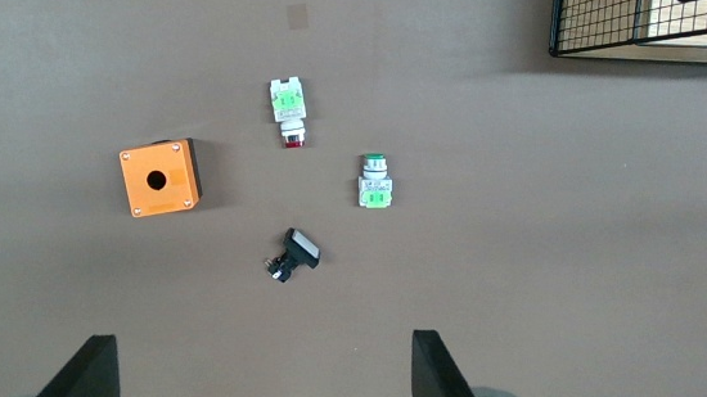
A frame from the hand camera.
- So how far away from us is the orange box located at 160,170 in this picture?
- Approx. 554 millimeters.
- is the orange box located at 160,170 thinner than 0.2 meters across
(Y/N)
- Y.
